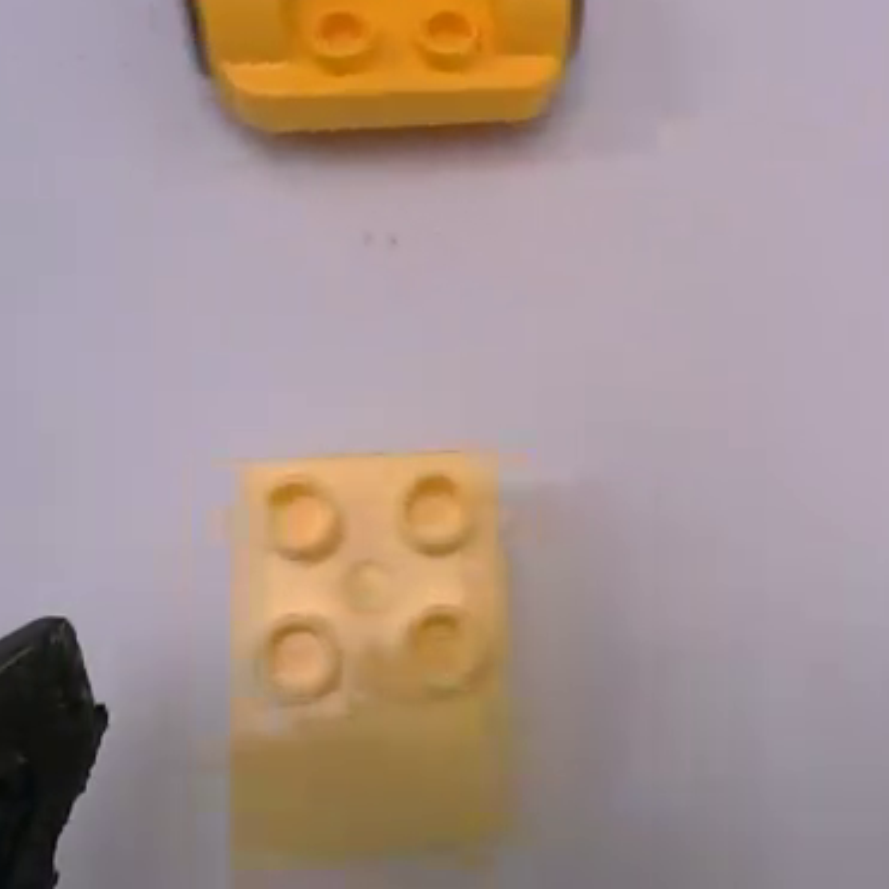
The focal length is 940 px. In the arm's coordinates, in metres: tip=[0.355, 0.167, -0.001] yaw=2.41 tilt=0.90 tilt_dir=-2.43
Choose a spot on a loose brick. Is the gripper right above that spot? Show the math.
Loose brick: pixel (367, 650)
Spot straight below the gripper: (525, 682)
Error right in the picture ≈ -0.019 m
Error up in the picture ≈ 0.003 m
Picture right, in the arm's axes = (cos(yaw), sin(yaw)) = (cos(2.41), sin(2.41)) = (-0.744, 0.668)
Picture up, in the arm's axes = (-sin(yaw), cos(yaw)) = (-0.668, -0.744)
Move = error right × picture right + error up × picture up = -0.019 × (-0.744, 0.668) + 0.003 × (-0.668, -0.744) = (0.012, -0.015) m
Target = tip + move = (0.355, 0.167) + (0.012, -0.015) = (0.367, 0.152) m
Length of the move = √(0.012² + (-0.015)²) = 0.019 m
Lined up (within 0.02 m)? 0.019 < 0.02, so yes
